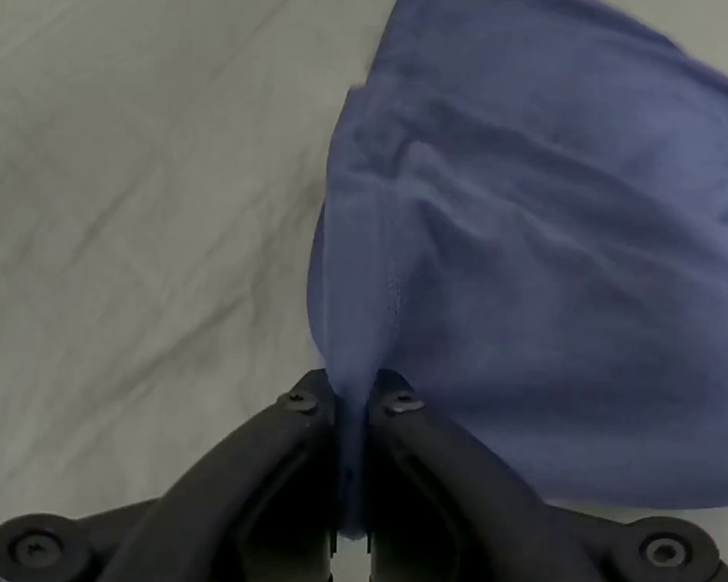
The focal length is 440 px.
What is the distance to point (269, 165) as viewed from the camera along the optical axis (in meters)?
0.160

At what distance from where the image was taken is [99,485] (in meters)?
0.114

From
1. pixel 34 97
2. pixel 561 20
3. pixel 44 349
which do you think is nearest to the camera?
pixel 44 349

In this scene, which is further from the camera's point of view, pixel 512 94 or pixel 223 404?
pixel 512 94

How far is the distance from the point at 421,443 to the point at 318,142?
12.8 cm

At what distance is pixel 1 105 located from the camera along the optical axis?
0.140 metres

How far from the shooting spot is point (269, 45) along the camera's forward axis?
7.09 inches

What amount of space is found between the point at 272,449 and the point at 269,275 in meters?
0.078

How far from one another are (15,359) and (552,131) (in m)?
0.257

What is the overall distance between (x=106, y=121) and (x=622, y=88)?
0.297 metres

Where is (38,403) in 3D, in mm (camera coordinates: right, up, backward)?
(-103, -43, -115)

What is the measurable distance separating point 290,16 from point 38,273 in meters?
0.170

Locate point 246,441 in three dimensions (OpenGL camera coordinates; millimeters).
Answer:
(-22, -30, -82)

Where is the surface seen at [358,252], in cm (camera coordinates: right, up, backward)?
(-0.2, 1.3, -15.4)

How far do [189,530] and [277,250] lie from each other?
0.106m

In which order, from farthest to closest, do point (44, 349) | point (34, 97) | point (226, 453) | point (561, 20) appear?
point (561, 20), point (34, 97), point (44, 349), point (226, 453)

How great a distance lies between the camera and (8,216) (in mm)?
129

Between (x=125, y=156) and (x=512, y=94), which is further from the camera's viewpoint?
(x=512, y=94)

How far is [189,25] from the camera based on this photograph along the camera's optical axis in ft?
0.573

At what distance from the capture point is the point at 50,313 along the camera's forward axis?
0.124m

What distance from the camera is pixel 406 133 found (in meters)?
0.180

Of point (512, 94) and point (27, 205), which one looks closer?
point (27, 205)

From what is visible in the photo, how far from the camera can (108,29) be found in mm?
165
